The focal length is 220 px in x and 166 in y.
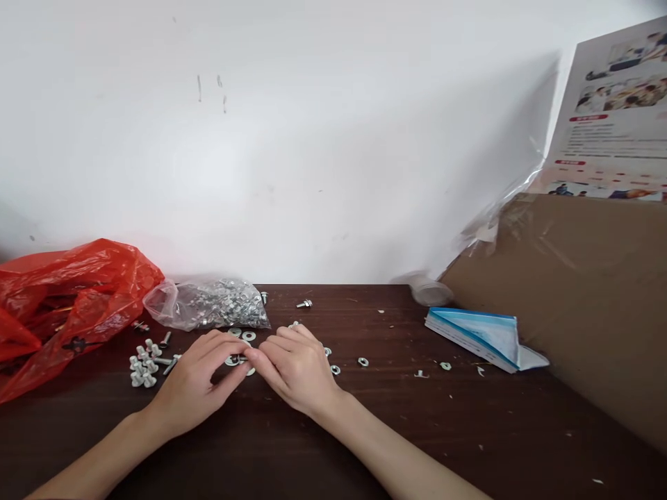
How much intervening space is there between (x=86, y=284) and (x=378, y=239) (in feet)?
1.96

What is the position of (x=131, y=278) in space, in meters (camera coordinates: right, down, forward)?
(-0.275, 0.053, 0.241)

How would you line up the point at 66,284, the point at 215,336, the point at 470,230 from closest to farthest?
1. the point at 215,336
2. the point at 66,284
3. the point at 470,230

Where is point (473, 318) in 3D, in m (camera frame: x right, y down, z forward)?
(0.201, 0.143, 0.435)

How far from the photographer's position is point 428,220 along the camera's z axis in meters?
0.50

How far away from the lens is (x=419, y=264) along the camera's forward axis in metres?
0.58

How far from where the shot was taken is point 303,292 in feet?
1.56

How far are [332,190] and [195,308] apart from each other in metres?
0.36

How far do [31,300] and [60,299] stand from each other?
92 mm

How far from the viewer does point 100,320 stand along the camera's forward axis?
207 mm

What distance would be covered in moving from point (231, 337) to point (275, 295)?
214 millimetres

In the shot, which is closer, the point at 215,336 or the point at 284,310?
the point at 215,336

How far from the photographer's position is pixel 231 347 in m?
0.21

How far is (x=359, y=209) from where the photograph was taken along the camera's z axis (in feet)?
1.40

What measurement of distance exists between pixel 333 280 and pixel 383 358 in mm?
206

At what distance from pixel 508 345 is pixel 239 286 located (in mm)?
416

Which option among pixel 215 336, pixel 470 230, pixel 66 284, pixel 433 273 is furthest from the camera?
pixel 433 273

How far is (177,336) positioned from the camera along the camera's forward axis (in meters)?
0.29

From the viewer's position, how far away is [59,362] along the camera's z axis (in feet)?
0.56

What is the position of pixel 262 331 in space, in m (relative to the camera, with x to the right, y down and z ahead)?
(-0.115, 0.179, 0.347)

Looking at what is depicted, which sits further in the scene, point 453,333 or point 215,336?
point 453,333

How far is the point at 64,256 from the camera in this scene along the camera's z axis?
21.3 cm

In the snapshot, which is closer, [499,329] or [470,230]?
[499,329]
